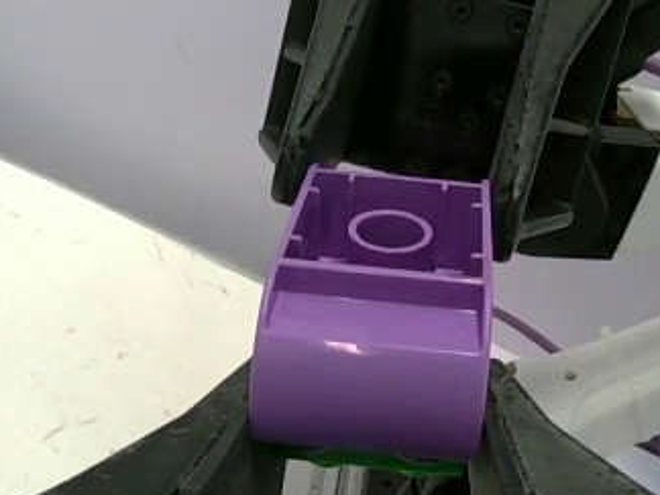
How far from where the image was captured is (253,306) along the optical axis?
0.67 metres

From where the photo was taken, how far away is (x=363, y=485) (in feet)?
1.81

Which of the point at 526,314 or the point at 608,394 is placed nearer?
the point at 608,394

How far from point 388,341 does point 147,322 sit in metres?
0.51

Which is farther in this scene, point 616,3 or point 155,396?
point 155,396

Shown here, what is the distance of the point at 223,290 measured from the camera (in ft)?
2.19

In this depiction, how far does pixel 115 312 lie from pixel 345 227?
1.590 feet

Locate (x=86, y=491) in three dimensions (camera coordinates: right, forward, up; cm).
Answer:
(-2.5, 8.5, -2.6)

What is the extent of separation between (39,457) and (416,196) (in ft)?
1.32

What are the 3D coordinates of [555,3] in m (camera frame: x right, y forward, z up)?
(0.046, 0.163, 0.050)

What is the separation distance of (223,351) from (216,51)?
24.3 cm

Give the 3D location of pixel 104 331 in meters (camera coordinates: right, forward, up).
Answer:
(-0.156, 0.574, -0.059)

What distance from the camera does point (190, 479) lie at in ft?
0.29

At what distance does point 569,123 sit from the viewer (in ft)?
0.63

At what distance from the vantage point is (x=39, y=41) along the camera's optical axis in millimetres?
679

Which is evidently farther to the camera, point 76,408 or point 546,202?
point 76,408

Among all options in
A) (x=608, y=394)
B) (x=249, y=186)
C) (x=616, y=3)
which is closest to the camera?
(x=616, y=3)

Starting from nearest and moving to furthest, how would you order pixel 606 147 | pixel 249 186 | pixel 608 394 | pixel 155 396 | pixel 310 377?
pixel 310 377, pixel 606 147, pixel 608 394, pixel 155 396, pixel 249 186

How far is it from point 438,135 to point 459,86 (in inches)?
0.53

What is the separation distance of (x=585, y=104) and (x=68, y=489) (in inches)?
6.00

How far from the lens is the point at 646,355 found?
1.404ft

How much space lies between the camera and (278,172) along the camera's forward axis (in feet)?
0.47

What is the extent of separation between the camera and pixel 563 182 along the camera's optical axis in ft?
0.65
